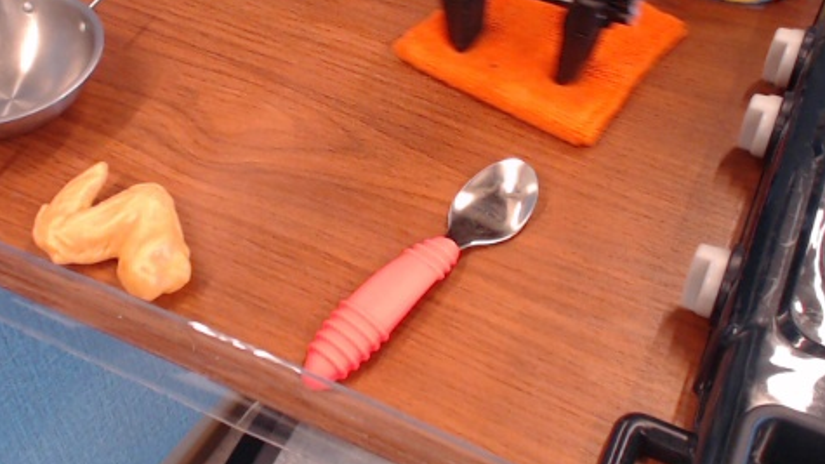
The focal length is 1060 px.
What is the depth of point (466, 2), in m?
0.504
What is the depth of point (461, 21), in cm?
50.9
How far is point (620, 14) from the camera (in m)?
0.470
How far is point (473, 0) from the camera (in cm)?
51.1
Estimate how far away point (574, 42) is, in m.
0.480
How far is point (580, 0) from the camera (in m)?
0.466
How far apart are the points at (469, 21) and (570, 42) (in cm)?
5.7
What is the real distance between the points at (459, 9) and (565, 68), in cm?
5.8
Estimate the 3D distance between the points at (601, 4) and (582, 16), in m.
0.010
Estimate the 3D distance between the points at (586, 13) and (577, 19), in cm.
0.6
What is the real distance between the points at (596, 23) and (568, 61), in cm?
2.6
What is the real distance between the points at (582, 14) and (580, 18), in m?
0.002
